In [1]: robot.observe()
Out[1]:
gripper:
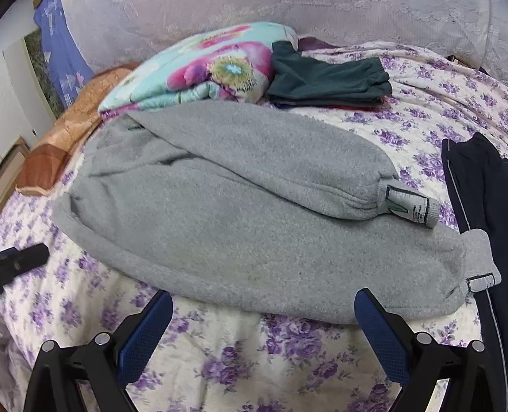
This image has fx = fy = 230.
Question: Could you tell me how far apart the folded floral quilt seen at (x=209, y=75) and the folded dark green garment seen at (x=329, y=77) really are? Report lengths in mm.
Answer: distance from the folded floral quilt seen at (x=209, y=75) to the folded dark green garment seen at (x=329, y=77) is roughly 247 mm

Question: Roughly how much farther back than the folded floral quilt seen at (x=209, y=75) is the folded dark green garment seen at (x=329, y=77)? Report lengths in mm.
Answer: Subtracting the depth of the folded floral quilt seen at (x=209, y=75) from that of the folded dark green garment seen at (x=329, y=77) gives 69 mm.

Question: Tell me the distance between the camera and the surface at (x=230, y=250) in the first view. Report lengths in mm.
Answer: The estimated depth of the surface at (x=230, y=250) in the first view from the camera is 238 mm.

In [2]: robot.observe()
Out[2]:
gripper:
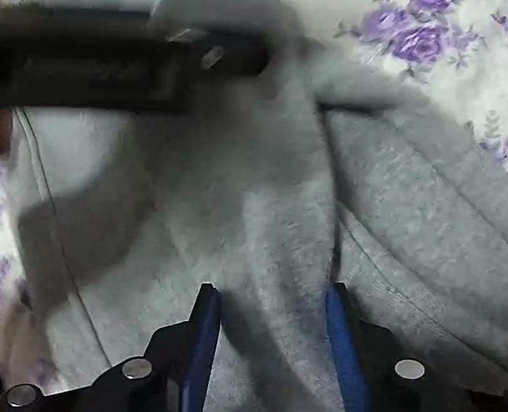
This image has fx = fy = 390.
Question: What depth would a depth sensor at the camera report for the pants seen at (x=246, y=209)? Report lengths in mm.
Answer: The image puts the pants seen at (x=246, y=209) at a depth of 142 mm.

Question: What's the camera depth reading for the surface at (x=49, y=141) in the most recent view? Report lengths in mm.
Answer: The image puts the surface at (x=49, y=141) in the most recent view at a depth of 205 mm.

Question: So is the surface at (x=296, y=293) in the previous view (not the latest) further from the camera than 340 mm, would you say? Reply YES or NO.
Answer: NO

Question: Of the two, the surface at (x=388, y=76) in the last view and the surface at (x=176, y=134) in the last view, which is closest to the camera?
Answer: In the depth comparison of the surface at (x=388, y=76) in the last view and the surface at (x=176, y=134) in the last view, the closer one is the surface at (x=388, y=76) in the last view.

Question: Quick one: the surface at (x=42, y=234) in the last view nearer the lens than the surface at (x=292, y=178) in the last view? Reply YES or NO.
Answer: NO

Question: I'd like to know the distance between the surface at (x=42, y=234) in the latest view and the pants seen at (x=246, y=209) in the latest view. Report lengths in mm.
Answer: Straight-line distance, the surface at (x=42, y=234) in the latest view to the pants seen at (x=246, y=209) in the latest view: 120 mm.

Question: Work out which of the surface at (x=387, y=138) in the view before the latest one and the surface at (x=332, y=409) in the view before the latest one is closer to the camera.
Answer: The nearer to the camera, of the surface at (x=387, y=138) in the view before the latest one and the surface at (x=332, y=409) in the view before the latest one, is the surface at (x=332, y=409) in the view before the latest one.

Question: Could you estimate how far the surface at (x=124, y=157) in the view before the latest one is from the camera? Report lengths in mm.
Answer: In camera coordinates, the surface at (x=124, y=157) in the view before the latest one has a depth of 349 mm.

